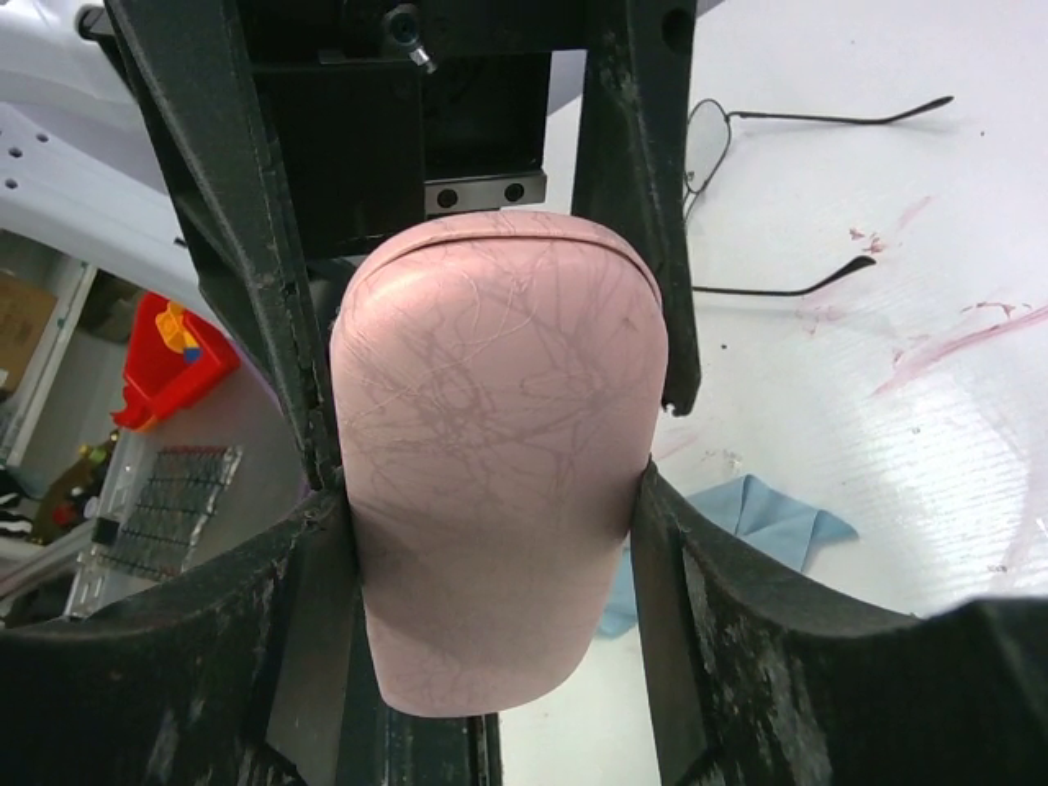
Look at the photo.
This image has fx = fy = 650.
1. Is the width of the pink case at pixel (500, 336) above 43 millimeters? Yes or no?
yes
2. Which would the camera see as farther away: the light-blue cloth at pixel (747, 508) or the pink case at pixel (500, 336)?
the light-blue cloth
